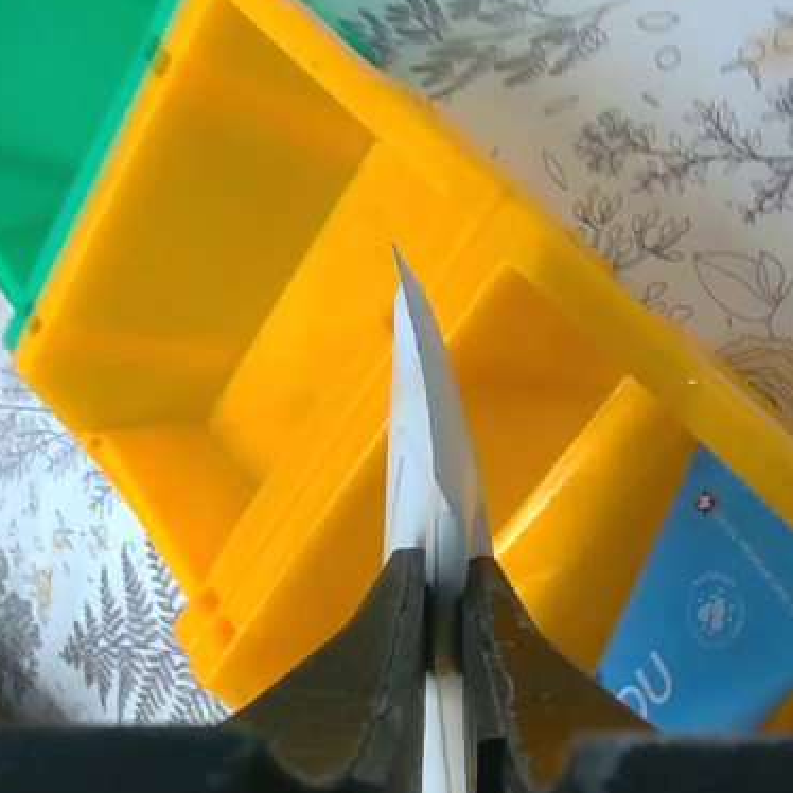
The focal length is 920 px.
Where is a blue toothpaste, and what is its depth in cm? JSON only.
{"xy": [724, 601], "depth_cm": 16.6}
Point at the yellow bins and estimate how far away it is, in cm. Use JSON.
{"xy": [244, 261], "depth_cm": 29.8}
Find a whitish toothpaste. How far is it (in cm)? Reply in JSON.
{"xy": [431, 442], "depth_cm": 13.8}
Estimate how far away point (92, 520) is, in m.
0.397
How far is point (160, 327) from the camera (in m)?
0.297
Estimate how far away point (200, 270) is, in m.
0.291
